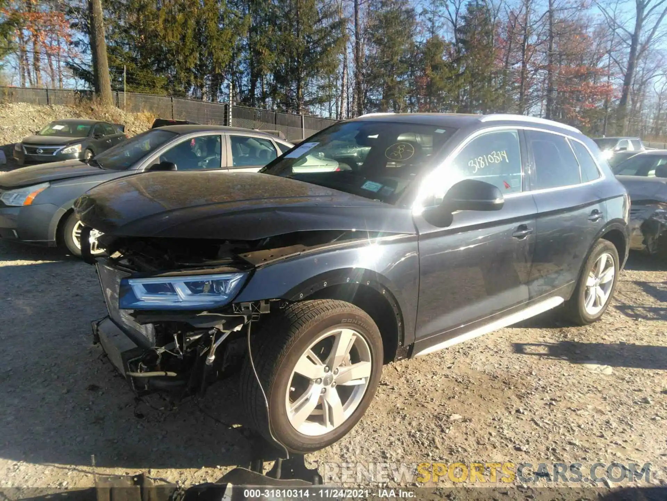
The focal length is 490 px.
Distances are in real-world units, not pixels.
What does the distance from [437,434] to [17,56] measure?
33461 mm

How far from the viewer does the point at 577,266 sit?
418cm

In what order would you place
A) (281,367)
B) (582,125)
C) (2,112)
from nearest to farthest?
1. (281,367)
2. (2,112)
3. (582,125)

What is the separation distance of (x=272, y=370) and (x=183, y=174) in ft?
6.02

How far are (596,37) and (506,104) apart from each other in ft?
37.3

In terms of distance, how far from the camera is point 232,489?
2.13 m

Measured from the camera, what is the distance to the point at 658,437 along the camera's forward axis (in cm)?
299

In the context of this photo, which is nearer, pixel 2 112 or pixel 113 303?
pixel 113 303

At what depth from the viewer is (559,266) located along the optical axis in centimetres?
394

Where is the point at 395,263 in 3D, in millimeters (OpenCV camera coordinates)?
(353, 76, 2787)

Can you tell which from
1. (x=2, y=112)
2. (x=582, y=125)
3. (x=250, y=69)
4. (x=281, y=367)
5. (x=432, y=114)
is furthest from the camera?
(x=582, y=125)

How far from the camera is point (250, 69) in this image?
105 feet

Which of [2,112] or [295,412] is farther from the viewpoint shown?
[2,112]

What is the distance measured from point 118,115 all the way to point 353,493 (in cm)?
2172

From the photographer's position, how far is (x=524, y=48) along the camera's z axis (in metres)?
33.3

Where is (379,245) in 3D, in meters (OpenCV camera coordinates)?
(0.25, -0.03, 2.74)

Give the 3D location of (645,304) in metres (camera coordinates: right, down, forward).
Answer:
(3.39, 0.59, 5.34)

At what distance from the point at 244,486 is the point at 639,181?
7066 mm

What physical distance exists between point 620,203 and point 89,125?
1563 cm

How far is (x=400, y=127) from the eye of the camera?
362 centimetres

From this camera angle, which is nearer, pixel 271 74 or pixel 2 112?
pixel 2 112

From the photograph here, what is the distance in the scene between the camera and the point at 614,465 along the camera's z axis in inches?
108

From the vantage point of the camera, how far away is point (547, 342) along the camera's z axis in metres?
4.26
